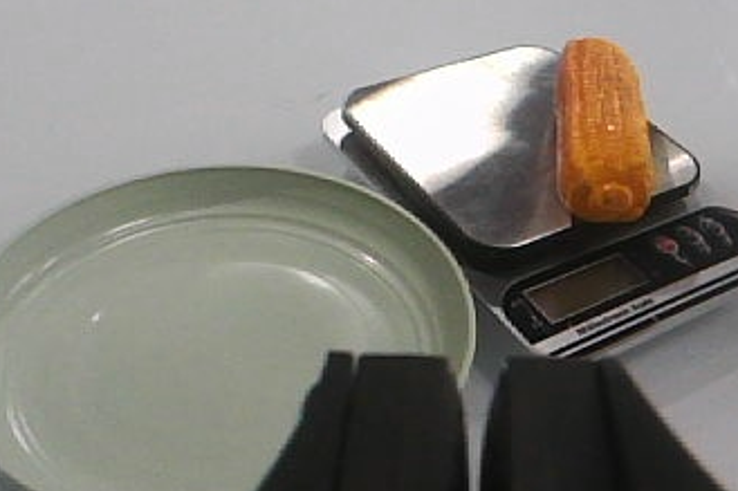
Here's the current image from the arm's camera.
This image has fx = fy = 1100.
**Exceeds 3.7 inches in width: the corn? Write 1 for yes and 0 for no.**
0

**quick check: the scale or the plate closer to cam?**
plate

